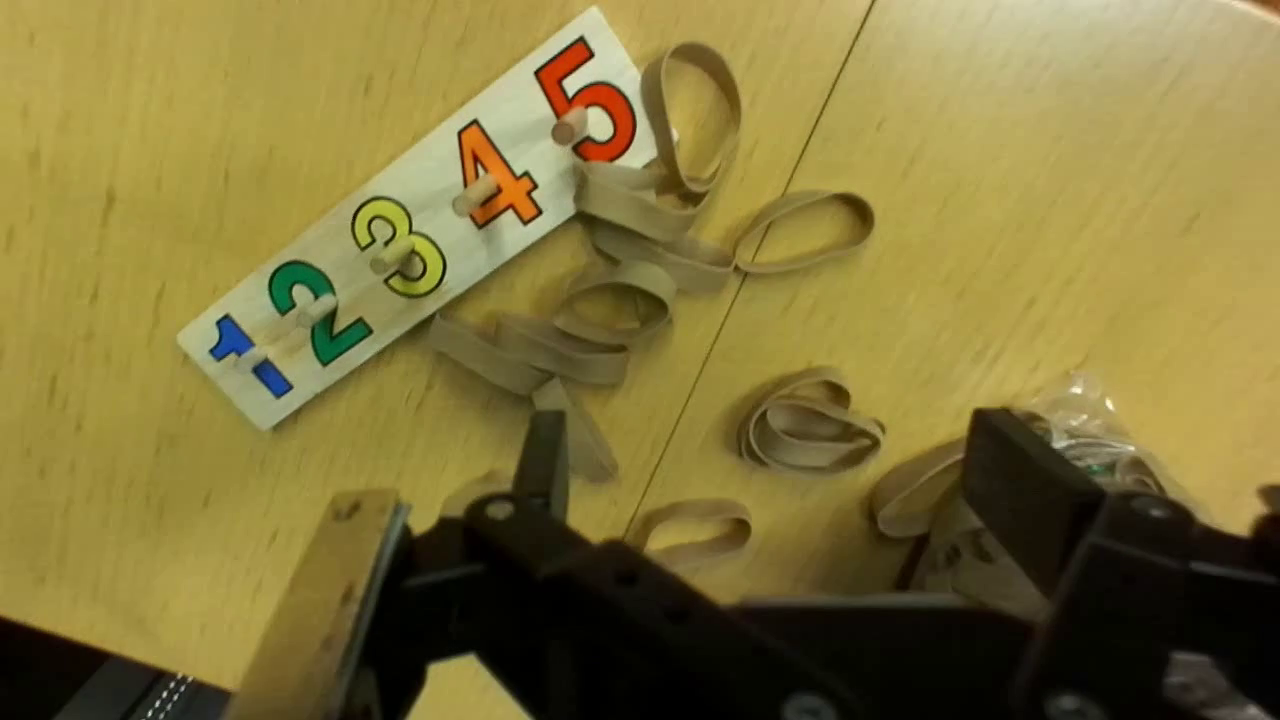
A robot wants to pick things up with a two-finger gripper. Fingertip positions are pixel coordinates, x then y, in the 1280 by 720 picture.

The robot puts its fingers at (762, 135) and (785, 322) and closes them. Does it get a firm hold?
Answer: Yes

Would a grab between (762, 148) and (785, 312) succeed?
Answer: Yes

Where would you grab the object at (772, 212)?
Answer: [[777, 167], [802, 290]]

